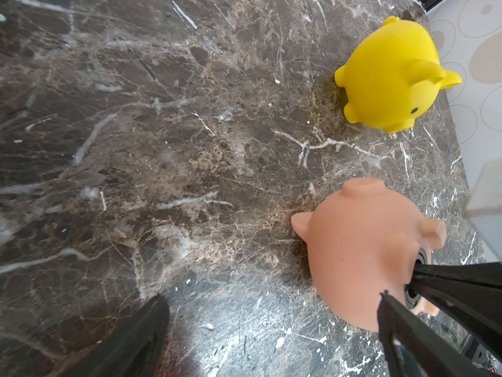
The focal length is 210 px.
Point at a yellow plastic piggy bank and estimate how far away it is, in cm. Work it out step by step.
Pixel: (392, 76)
Edges: (359, 44), (421, 114)
Apparent size = √((421 − 359)² + (114 − 44)²) = 94 px
Real size ≈ 10.9 cm
Depth = focal length × real size / apparent size = 210 × 10.9 / 94 = 24.4 cm
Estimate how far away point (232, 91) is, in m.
0.207
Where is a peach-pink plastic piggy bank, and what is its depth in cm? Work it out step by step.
Pixel: (367, 233)
Edges: (312, 278), (445, 227)
Apparent size = √((445 − 312)² + (278 − 227)²) = 142 px
Real size ≈ 11.3 cm
Depth = focal length × real size / apparent size = 210 × 11.3 / 142 = 16.7 cm
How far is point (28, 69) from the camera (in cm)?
13.2
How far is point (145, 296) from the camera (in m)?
0.148
